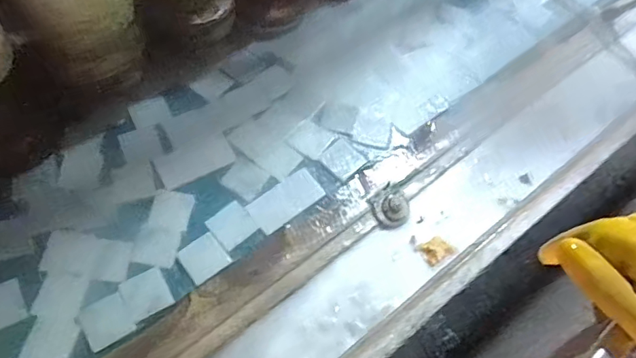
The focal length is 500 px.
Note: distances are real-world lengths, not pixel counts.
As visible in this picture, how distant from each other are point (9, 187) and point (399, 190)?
0.457m

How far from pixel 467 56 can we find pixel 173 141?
43.2cm

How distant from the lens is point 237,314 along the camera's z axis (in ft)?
1.792

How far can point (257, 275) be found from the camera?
0.565m

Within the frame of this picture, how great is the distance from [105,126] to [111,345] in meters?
0.258

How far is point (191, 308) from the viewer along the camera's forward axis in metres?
0.537

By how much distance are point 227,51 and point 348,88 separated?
17.0 cm

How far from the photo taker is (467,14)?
2.458 feet

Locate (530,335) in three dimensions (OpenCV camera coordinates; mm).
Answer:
(345, 254, 823)

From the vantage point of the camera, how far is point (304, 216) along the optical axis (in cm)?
59.7

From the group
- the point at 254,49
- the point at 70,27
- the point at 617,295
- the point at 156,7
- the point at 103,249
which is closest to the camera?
the point at 617,295

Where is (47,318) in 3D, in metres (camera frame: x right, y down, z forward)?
(-0.278, 0.143, 0.510)

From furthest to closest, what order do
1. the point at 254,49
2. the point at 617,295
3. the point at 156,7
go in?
the point at 254,49 > the point at 156,7 > the point at 617,295

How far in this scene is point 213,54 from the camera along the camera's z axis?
0.660 metres

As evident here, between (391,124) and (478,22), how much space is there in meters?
0.231

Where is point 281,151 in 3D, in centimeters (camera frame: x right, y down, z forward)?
(-4.6, -3.4, 62.4)

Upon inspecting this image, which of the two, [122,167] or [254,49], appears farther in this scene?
[254,49]

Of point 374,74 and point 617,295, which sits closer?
point 617,295

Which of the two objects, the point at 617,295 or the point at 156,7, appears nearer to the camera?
the point at 617,295

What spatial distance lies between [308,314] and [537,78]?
0.479m

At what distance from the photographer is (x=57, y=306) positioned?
518 mm

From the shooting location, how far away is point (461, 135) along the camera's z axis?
67.8 centimetres

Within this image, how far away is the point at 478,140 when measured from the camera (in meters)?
0.682
